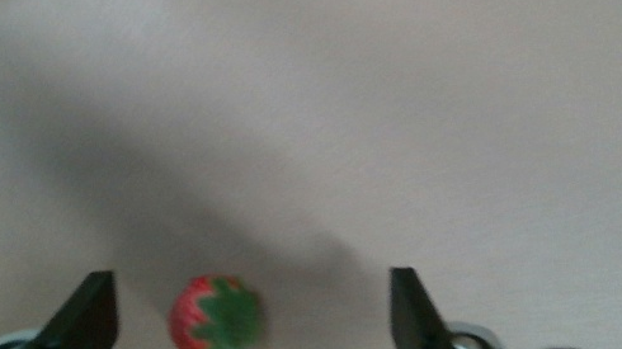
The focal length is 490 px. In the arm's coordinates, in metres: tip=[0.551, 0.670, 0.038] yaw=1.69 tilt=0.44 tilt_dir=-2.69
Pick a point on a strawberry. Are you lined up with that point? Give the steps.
Strawberry: pixel (215, 319)
Going straight down, the gripper lands at: (270, 282)
Gap right in the picture ≈ -0.016 m
Gap up in the picture ≈ -0.011 m
Picture right, in the arm's axes = (cos(yaw), sin(yaw)) = (cos(1.69), sin(1.69)) = (-0.119, 0.993)
Picture up, in the arm's axes = (-sin(yaw), cos(yaw)) = (-0.993, -0.119)
Move = gap right × picture right + gap up × picture up = -0.016 × (-0.119, 0.993) + (-0.011) × (-0.993, -0.119) = (0.013, -0.015) m
Target = tip + move = (0.551, 0.670) + (0.013, -0.015) = (0.564, 0.655) m
Length of the move = √(0.013² + (-0.015)²) = 0.01985 m
Lined up (within 0.02 m)? 0.01985 < 0.02, so yes
